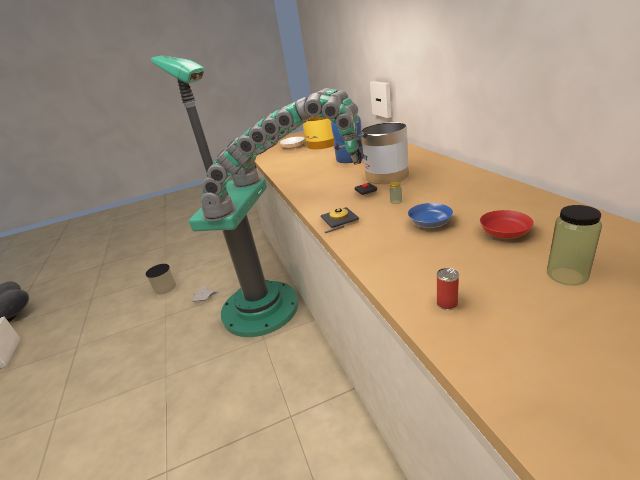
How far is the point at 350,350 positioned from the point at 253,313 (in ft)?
2.895

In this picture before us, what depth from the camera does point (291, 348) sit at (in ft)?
7.282

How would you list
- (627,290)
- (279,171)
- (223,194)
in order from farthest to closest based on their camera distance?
1. (279,171)
2. (223,194)
3. (627,290)

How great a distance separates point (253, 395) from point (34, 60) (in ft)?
15.252

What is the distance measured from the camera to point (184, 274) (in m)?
3.159

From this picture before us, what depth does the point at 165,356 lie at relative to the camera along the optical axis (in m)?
2.327

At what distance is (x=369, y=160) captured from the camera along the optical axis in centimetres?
197.4

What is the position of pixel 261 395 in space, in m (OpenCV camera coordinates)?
(-0.311, 0.826, 1.959)

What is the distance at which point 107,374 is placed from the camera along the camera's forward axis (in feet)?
7.443

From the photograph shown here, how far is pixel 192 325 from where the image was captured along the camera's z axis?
2.551 meters

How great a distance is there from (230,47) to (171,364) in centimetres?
418.9

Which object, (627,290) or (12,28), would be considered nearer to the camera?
(627,290)

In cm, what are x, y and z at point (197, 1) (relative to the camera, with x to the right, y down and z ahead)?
(-149.8, -291.6, 451.1)

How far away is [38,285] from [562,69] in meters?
4.184

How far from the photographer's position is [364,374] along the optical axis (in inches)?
64.10

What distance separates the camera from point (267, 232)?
338.9 centimetres

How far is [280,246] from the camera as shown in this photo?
2872 mm

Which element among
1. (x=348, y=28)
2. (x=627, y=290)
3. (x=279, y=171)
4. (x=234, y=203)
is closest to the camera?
(x=627, y=290)

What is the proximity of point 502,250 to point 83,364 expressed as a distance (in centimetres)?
254.1

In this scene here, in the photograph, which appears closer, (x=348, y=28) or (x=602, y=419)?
(x=602, y=419)

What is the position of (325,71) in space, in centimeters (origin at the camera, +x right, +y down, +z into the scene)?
(5.5, -167.9, 367.5)

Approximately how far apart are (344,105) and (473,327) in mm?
1082

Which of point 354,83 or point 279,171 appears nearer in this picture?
point 279,171
